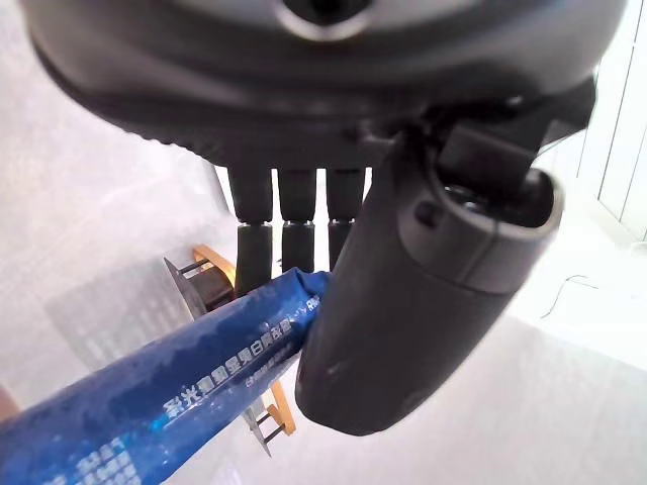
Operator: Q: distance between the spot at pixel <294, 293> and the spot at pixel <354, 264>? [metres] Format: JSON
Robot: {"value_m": 0.051}
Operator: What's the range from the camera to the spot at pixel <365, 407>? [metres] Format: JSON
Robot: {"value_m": 0.076}
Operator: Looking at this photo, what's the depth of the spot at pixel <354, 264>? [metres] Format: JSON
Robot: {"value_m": 0.064}
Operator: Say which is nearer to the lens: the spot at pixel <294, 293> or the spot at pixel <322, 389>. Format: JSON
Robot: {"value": "spot at pixel <322, 389>"}
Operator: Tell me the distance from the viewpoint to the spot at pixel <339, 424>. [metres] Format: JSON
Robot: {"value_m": 0.082}
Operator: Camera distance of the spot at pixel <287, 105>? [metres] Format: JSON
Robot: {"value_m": 0.051}
